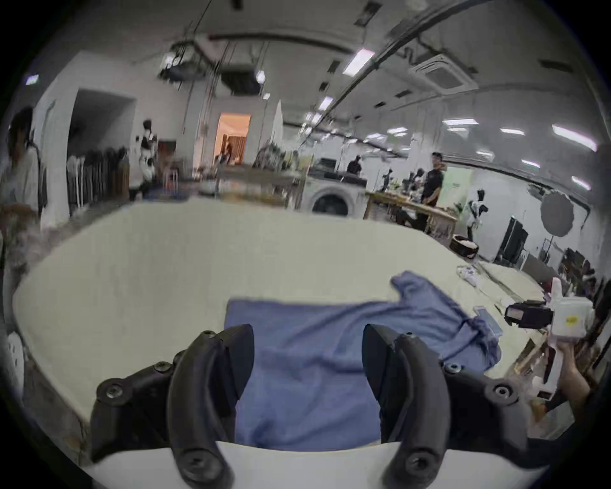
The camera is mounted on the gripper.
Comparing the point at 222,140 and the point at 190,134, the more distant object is the point at 222,140.
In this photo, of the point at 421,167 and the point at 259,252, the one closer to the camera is the point at 259,252.
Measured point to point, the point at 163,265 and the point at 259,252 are 289 millimeters apart.
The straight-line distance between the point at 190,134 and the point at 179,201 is 5595 millimeters.
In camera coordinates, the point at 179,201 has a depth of 825 millimeters.
